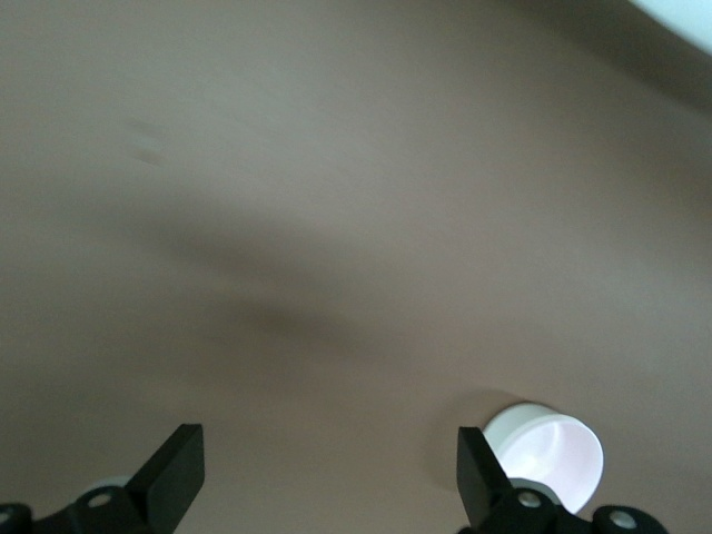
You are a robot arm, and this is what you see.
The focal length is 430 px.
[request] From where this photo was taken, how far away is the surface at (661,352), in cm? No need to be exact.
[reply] 47 centimetres
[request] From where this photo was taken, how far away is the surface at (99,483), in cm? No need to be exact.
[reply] 38 centimetres
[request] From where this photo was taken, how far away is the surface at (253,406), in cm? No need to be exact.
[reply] 39 centimetres
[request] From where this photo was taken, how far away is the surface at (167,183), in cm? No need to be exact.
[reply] 34 centimetres
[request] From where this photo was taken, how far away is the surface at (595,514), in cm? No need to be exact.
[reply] 10 centimetres
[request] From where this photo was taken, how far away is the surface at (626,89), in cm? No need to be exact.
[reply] 40 centimetres
